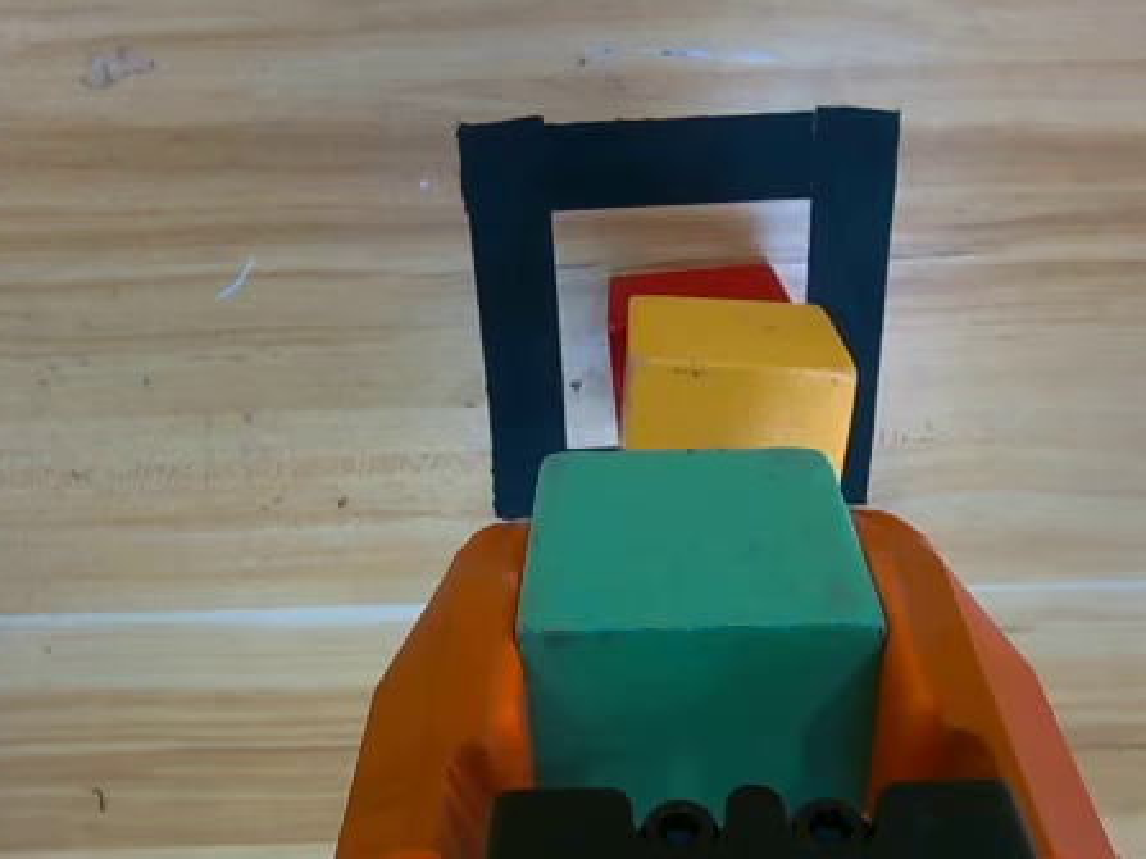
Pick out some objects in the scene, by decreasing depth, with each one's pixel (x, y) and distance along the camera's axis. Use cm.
- red block: [760, 280]; 24.3 cm
- yellow block: [698, 373]; 17.7 cm

